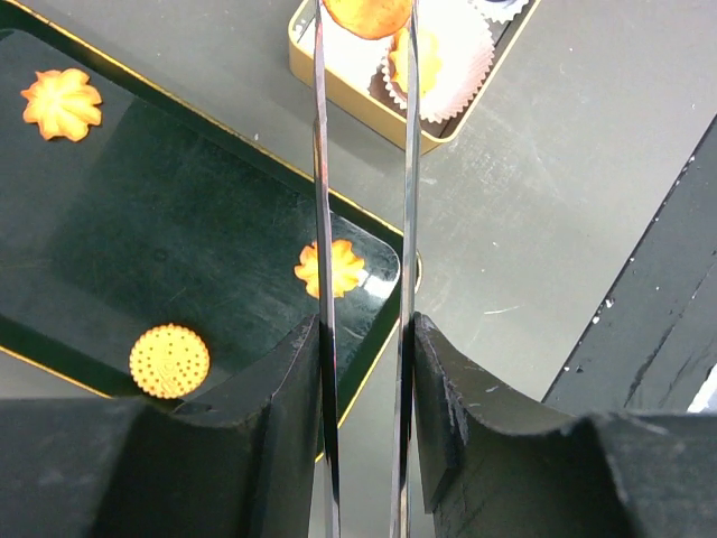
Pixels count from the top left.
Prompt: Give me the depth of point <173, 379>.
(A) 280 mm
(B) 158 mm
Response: A

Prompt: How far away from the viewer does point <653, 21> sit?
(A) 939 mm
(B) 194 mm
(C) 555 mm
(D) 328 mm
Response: D

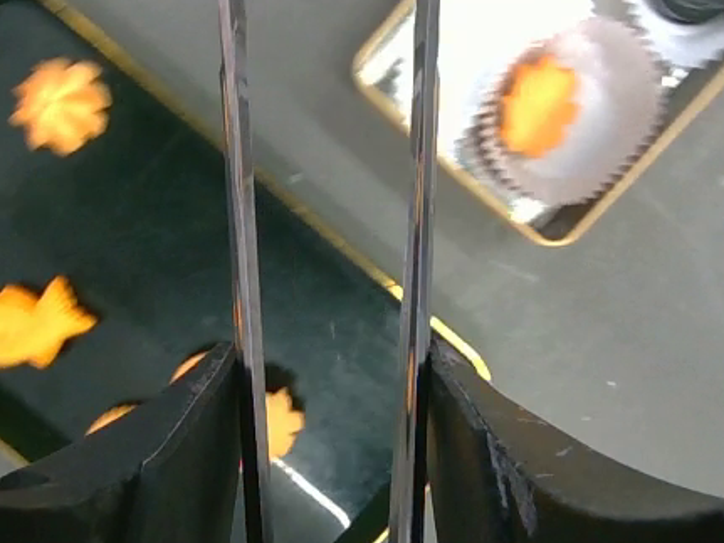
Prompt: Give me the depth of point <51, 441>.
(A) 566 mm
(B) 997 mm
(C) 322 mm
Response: C

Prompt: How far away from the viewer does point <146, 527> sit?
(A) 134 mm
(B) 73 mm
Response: B

